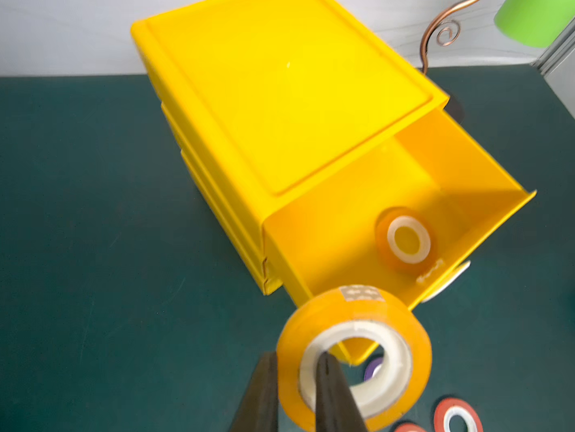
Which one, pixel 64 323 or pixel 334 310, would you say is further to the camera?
pixel 64 323

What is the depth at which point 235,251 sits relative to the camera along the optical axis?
1.256 feet

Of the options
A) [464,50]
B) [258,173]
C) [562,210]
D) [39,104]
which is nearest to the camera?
[258,173]

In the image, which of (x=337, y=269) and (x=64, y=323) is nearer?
(x=337, y=269)

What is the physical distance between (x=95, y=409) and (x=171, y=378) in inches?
3.13

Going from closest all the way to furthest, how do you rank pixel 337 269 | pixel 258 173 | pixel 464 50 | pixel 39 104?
pixel 258 173 → pixel 337 269 → pixel 39 104 → pixel 464 50

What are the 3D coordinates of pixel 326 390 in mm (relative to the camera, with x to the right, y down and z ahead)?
(10, 42, 70)

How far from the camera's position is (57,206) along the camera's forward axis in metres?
0.401

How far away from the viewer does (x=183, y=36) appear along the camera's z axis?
227 mm

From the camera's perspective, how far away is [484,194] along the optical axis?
0.719 feet

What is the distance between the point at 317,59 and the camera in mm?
229

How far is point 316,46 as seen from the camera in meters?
0.236

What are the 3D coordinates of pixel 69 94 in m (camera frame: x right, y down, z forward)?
(-0.377, -0.197, 0.491)

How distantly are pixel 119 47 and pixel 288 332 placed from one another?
1.861 feet

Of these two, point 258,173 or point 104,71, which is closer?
point 258,173

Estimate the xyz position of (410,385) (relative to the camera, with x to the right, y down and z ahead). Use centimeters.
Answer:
(4.2, 5.4, 9.0)

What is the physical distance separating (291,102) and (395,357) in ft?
0.577

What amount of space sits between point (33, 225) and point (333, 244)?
1.368ft

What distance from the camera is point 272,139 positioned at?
0.191 m

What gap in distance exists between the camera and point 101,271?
1.197ft

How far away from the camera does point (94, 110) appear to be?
477 mm

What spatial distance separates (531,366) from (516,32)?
0.404 metres

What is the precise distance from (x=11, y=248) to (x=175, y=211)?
0.680 ft
